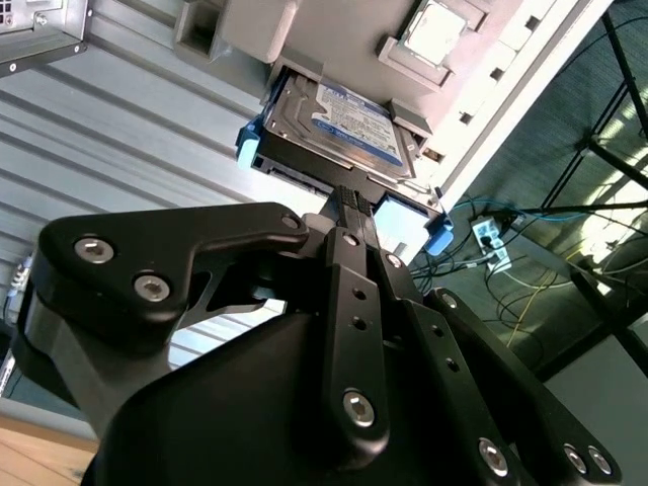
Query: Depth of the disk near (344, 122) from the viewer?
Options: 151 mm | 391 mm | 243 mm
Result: 243 mm
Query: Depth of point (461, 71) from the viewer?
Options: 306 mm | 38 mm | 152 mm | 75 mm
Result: 306 mm
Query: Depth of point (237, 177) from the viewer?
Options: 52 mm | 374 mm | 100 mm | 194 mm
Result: 374 mm
